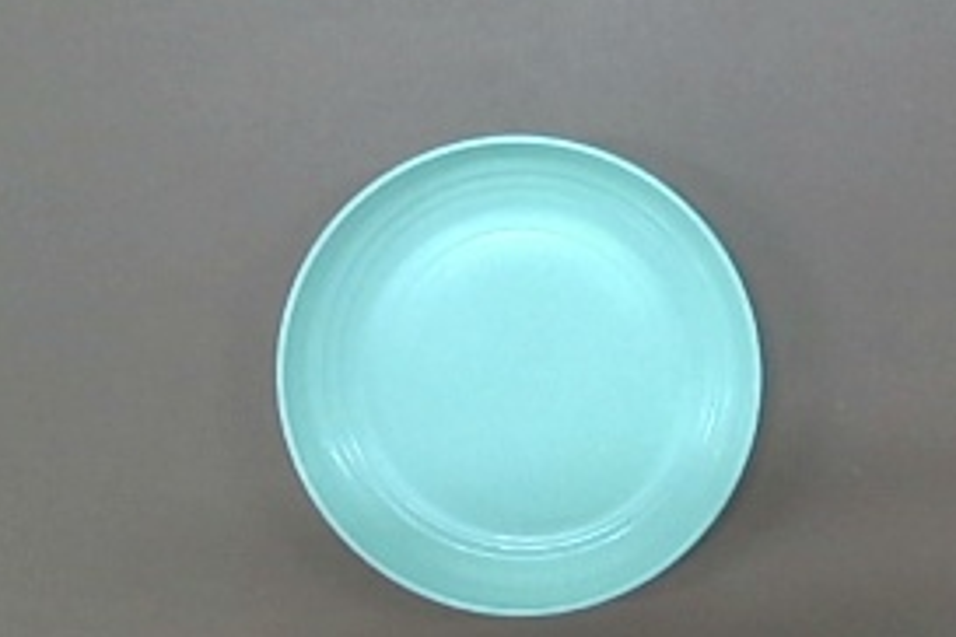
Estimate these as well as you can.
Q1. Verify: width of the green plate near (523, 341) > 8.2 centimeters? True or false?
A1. true

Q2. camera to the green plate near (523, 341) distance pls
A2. approx. 57.1 centimeters

